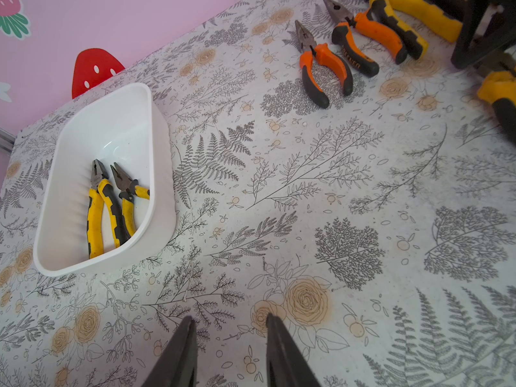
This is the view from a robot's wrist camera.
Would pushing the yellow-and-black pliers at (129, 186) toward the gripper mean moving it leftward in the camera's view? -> no
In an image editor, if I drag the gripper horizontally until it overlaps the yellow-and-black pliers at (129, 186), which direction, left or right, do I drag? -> left
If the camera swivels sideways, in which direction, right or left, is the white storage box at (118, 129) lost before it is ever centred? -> right
